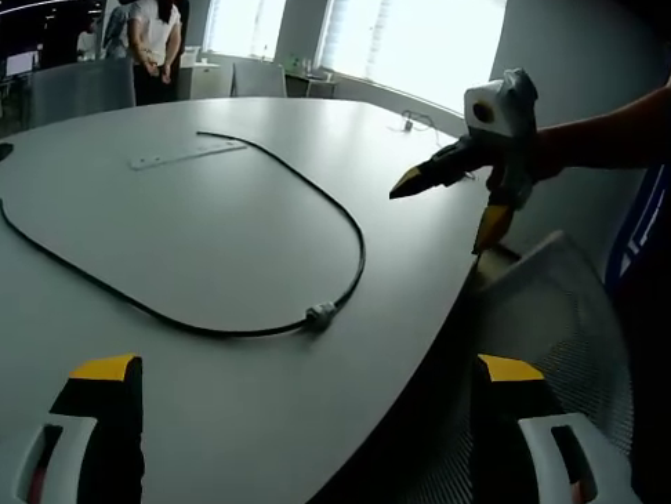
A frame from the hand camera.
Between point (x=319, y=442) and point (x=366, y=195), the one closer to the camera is point (x=319, y=442).
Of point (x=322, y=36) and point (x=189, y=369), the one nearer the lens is point (x=189, y=369).
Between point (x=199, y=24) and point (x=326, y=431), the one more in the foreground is point (x=326, y=431).
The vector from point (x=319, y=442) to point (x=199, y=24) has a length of 5586 millimeters.
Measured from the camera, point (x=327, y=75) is 2593 millimeters away.
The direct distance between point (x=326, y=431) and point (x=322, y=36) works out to 3302 millimeters.
